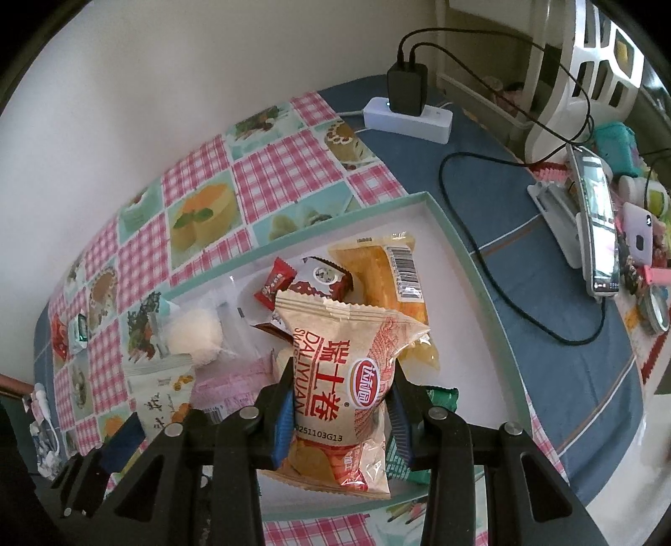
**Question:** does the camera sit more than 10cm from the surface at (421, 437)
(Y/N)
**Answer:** N

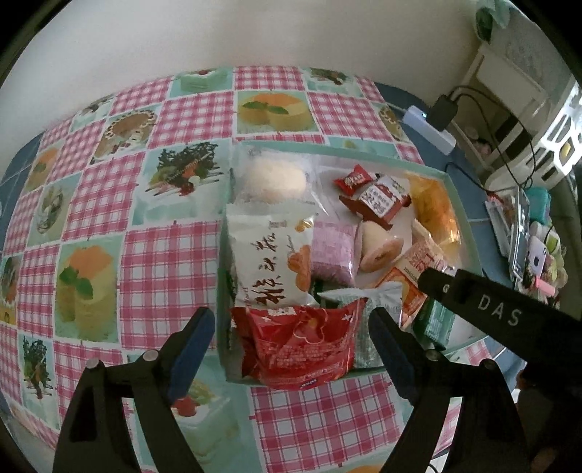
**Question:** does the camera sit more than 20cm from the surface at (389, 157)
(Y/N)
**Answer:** Y

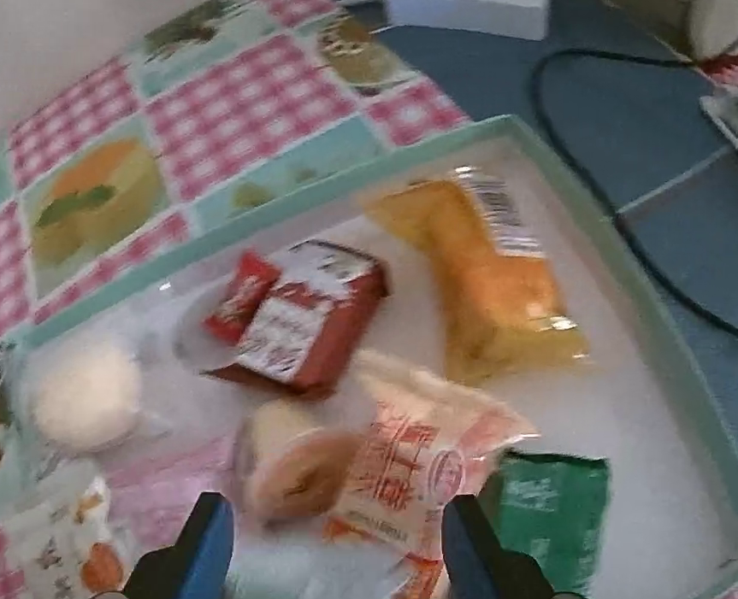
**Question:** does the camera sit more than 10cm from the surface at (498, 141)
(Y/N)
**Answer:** Y

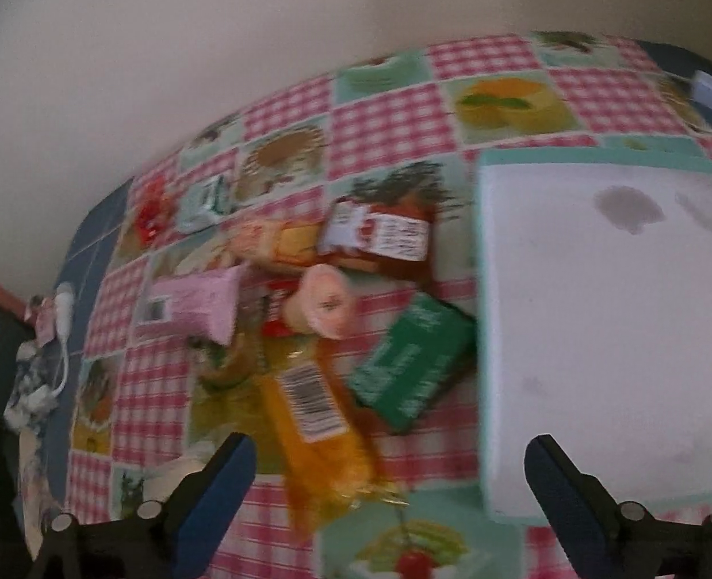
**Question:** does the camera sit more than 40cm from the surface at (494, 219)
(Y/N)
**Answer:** N

